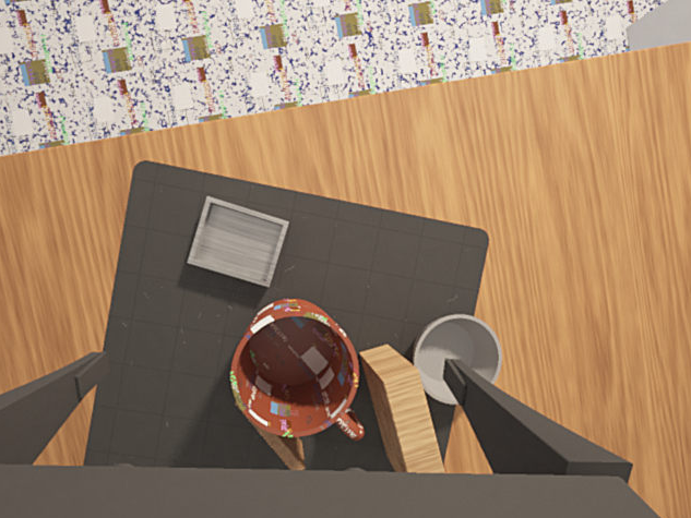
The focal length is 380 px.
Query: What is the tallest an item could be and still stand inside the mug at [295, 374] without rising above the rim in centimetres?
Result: 9 cm
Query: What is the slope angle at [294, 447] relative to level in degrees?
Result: 89°
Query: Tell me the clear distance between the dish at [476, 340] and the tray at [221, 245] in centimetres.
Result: 13 cm
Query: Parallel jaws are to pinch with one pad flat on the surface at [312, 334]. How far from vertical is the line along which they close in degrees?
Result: 0°
